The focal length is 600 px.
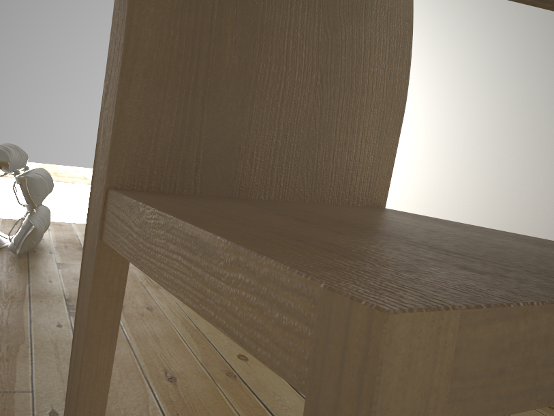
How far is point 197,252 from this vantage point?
1.19 feet

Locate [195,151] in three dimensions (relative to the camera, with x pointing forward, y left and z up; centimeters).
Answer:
(59, 8, 6)

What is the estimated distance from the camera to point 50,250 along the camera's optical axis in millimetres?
2390

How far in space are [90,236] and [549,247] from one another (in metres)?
0.41

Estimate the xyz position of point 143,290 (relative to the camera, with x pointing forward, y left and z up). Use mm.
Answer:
(1953, 432, -265)

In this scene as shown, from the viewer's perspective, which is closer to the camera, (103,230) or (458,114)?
(103,230)

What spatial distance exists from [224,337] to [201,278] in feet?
4.11

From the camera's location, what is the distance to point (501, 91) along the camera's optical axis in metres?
5.08

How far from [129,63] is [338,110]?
25 centimetres

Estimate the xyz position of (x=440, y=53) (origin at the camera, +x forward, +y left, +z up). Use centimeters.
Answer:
(587, -159, 150)

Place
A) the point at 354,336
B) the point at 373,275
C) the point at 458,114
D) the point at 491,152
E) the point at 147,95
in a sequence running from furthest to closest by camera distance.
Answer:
the point at 458,114 > the point at 491,152 > the point at 147,95 > the point at 373,275 > the point at 354,336

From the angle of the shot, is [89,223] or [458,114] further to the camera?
[458,114]

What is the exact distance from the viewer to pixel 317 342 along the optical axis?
0.24 meters

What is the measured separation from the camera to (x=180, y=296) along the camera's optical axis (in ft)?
1.26

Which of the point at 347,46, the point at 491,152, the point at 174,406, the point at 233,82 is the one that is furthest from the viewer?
the point at 491,152

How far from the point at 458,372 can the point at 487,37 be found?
556 cm

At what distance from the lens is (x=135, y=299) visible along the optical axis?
1828 mm

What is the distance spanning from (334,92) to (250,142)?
12 cm

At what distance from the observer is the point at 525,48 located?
4869mm

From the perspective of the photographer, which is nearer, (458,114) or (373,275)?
(373,275)

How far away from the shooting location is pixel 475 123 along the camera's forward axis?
17.5 feet

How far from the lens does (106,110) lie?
56 cm

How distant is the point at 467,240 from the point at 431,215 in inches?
217
